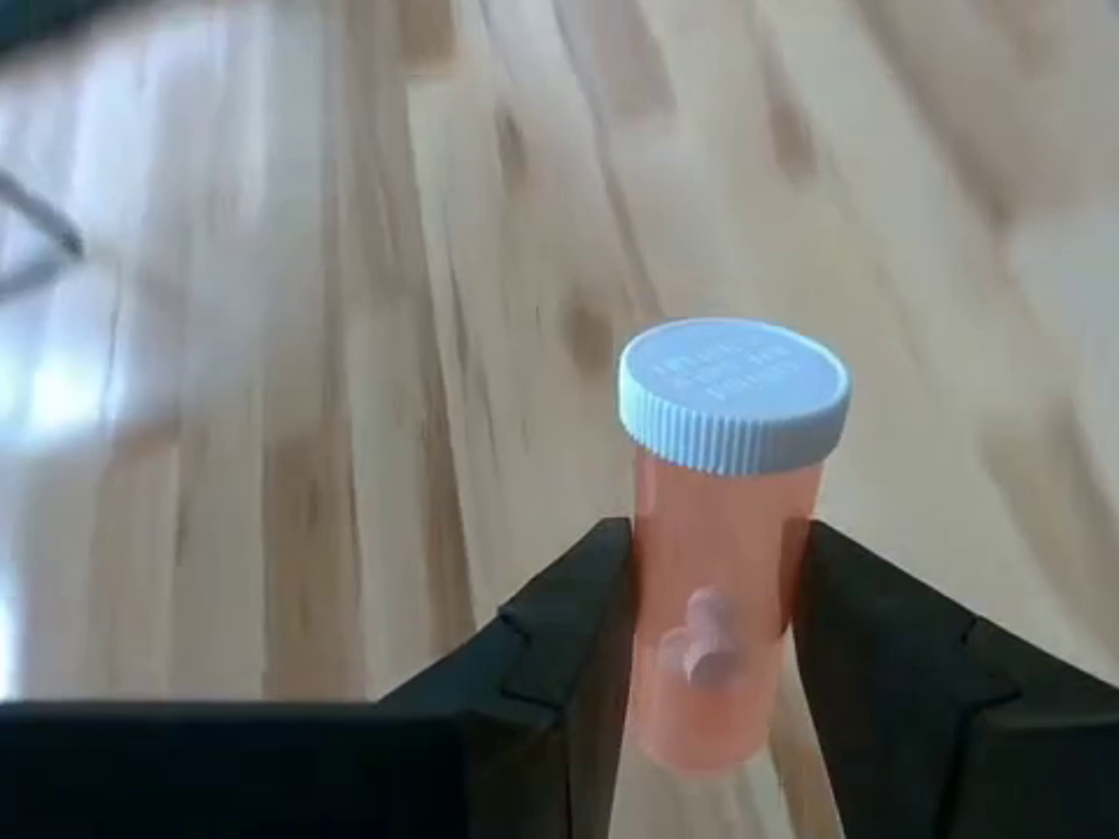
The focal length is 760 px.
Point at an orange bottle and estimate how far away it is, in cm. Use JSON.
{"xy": [735, 392], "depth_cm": 8.8}
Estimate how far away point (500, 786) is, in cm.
4.2
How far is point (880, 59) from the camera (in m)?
0.333
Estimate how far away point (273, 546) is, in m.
0.314
